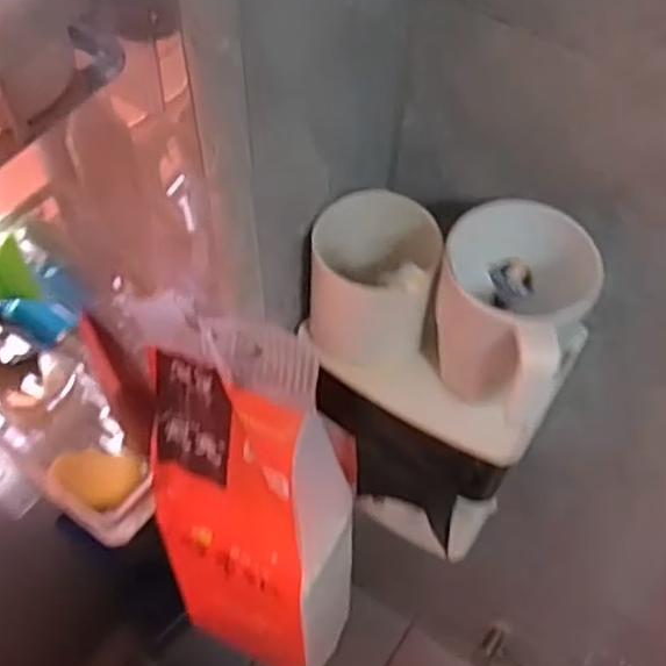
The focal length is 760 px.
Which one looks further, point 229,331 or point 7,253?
point 7,253

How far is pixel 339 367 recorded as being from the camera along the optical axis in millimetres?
529

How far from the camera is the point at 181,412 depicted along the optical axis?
0.56 metres

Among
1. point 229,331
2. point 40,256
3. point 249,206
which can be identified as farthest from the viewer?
point 40,256

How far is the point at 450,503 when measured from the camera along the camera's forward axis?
560 mm

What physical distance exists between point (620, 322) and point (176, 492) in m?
0.37

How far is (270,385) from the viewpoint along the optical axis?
0.51 m

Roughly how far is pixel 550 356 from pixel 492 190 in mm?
158

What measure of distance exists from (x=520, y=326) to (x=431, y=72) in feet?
0.58

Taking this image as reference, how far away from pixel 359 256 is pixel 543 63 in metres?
0.17

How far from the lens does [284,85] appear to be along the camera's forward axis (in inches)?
15.11

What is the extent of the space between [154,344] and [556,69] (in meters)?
0.31

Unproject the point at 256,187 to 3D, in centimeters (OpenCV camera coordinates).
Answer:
(-4.1, -7.6, 40.9)

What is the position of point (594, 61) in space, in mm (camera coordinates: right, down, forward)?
(141, -145, 419)

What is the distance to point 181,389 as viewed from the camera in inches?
21.51

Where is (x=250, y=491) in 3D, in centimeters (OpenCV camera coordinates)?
(-6.3, 12.2, 57.0)

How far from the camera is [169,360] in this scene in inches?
21.10

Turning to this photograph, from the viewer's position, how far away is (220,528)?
0.61 meters

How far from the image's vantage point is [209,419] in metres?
0.55

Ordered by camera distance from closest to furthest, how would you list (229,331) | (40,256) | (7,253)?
1. (229,331)
2. (7,253)
3. (40,256)

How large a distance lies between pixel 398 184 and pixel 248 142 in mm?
214

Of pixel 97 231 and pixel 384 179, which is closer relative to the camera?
pixel 384 179
